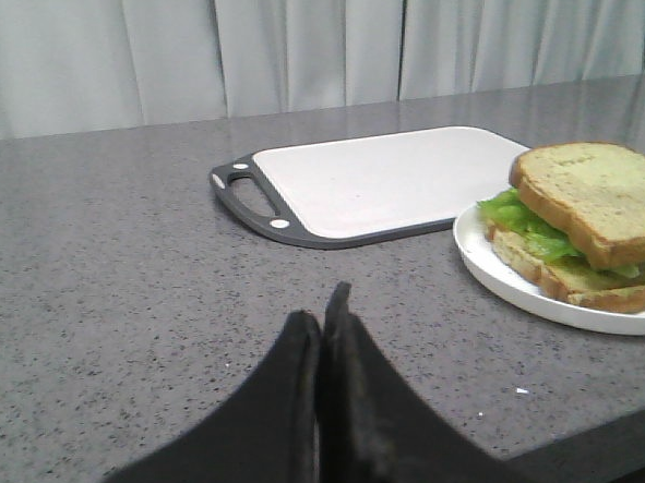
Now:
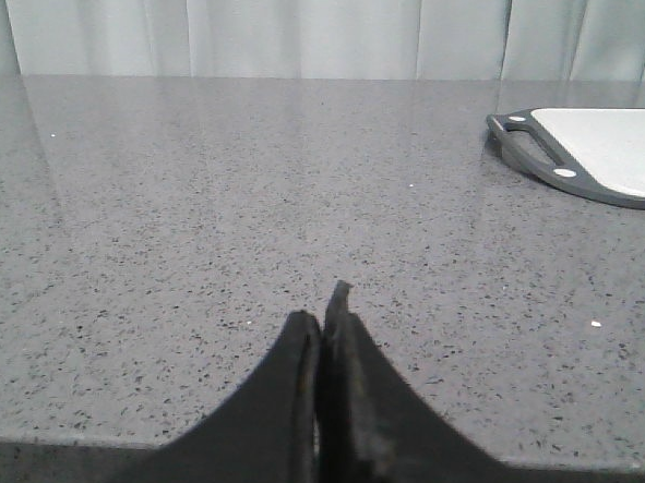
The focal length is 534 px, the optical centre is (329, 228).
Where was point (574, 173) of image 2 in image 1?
[287, 223]
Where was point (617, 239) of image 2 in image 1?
[321, 285]
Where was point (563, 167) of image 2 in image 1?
[279, 217]
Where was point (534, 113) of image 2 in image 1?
[255, 158]
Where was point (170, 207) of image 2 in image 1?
out of view
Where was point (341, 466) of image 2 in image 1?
on the gripper
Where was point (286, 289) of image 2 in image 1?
[2, 435]
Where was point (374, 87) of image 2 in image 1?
[100, 141]
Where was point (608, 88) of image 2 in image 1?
[319, 118]
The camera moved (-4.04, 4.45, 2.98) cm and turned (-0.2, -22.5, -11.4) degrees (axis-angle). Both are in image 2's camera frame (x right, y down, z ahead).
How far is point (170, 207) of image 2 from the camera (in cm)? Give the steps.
Same point in image 1: out of view, so can't triangulate
Depth ≈ 36.2 cm
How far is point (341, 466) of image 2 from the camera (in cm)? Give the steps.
Same point in image 1: it moves with the camera, so can't triangulate
Depth ≈ 8.1 cm
